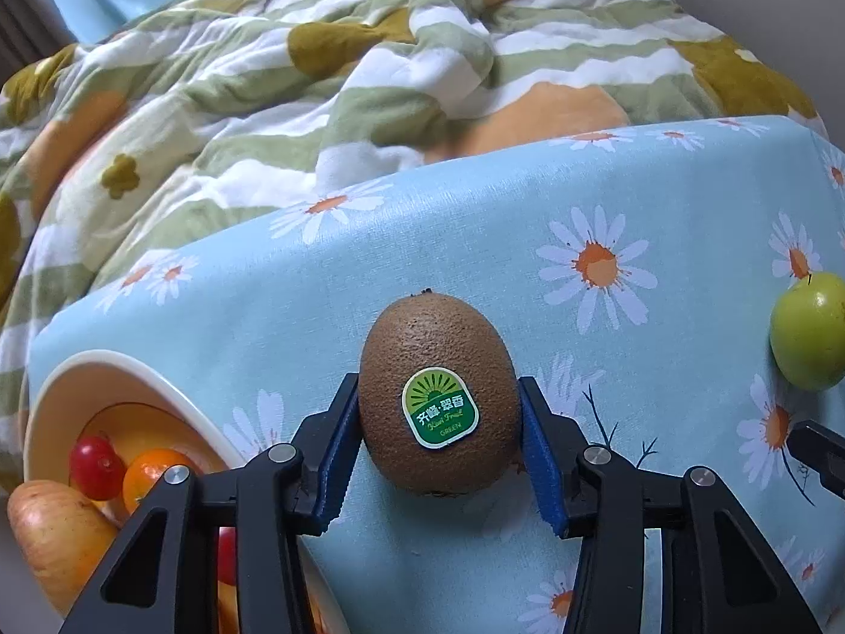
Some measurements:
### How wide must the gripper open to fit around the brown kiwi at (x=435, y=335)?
4.6 cm

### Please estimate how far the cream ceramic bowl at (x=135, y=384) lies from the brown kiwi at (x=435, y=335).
11.7 cm

